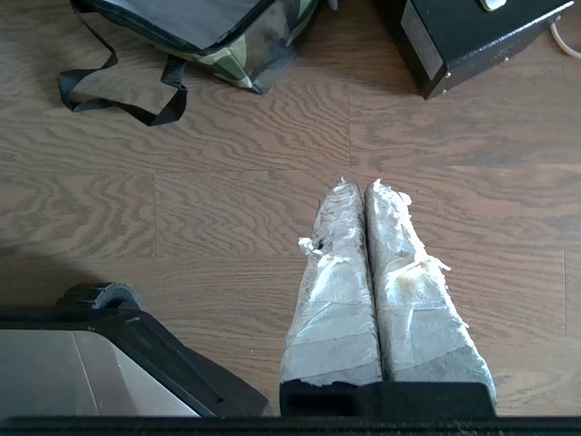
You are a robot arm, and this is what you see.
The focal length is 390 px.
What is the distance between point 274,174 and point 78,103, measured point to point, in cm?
approx 31.9cm
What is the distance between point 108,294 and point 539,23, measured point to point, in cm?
approx 63.1cm
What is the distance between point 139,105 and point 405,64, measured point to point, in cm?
approx 40.8cm
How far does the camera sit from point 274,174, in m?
Estimated at 0.595m.
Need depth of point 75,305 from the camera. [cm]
I'd estimate 50.6cm.
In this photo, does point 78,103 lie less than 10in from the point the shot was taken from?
no
